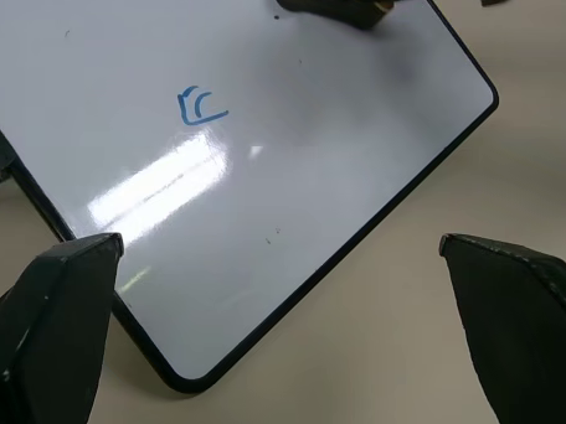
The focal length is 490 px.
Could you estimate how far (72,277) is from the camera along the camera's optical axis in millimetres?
73

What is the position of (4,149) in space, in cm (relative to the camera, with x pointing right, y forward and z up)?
(-10.0, 16.7, 2.3)

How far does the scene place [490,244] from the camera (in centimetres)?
9.3

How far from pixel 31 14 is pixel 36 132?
5.2 centimetres

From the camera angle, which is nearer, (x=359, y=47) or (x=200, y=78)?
(x=200, y=78)

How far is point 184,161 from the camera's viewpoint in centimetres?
20.4

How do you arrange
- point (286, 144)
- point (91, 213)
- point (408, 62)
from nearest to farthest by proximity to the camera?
point (91, 213) → point (286, 144) → point (408, 62)

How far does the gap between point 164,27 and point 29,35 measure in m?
0.06

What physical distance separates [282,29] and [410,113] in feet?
0.29

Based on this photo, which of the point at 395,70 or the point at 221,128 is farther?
the point at 395,70

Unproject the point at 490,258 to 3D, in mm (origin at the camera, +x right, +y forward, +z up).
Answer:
(37, 89, -8)

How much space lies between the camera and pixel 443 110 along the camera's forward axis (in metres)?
0.30

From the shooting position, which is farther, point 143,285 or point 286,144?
point 286,144

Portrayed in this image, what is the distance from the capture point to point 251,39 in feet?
0.79

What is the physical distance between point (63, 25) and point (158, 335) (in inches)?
5.17

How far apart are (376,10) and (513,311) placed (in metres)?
0.23

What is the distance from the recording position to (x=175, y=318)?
0.18 metres

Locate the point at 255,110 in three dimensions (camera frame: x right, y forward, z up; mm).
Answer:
(-13, 230, 47)

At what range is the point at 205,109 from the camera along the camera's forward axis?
0.709 ft

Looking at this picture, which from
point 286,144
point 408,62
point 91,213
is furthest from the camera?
point 408,62

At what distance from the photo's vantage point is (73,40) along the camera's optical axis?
193mm

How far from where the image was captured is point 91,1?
0.20m

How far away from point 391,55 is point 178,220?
17.3cm
